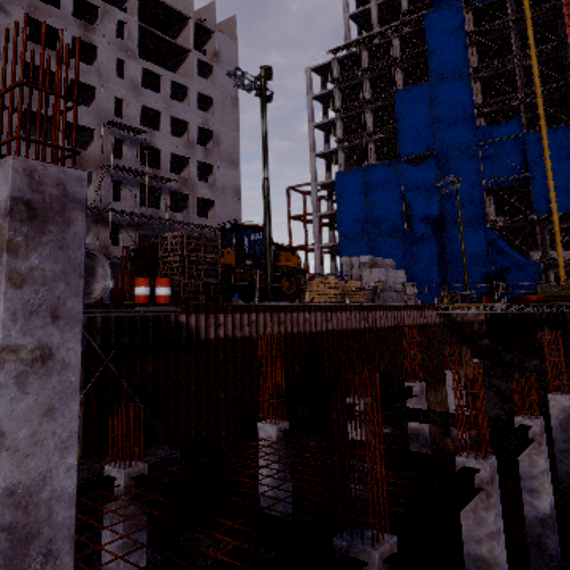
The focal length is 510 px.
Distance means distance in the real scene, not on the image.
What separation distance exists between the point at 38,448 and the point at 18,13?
145 feet

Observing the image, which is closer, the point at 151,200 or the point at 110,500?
the point at 110,500

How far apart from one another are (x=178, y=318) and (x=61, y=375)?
556 inches

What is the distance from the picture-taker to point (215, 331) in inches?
746

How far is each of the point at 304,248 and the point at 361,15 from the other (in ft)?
109

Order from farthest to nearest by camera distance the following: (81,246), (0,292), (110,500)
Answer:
(110,500) → (81,246) → (0,292)

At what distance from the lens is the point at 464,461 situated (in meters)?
11.5

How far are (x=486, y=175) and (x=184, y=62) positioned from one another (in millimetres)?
33752

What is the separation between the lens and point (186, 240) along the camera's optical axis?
18.9 m

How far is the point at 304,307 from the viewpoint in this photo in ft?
78.8

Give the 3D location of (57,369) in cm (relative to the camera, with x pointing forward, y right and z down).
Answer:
(337, -155, 56)

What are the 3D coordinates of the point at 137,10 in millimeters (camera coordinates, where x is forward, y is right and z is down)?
(46282, -14747, -27617)

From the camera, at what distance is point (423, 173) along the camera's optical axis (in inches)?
2192

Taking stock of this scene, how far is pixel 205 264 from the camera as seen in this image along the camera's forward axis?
19.7 m

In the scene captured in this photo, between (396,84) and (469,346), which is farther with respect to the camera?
(396,84)

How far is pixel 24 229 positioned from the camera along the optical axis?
316 cm

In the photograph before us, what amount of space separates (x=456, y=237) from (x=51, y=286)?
178ft

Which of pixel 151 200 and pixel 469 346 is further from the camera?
pixel 151 200

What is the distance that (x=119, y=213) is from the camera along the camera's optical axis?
141ft

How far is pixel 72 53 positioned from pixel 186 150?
14.7 meters

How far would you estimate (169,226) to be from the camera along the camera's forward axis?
49003 millimetres

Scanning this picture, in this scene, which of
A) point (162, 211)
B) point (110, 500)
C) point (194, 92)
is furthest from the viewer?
point (194, 92)

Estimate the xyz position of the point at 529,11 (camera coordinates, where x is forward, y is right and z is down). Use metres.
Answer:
(49.83, 23.33, -26.58)
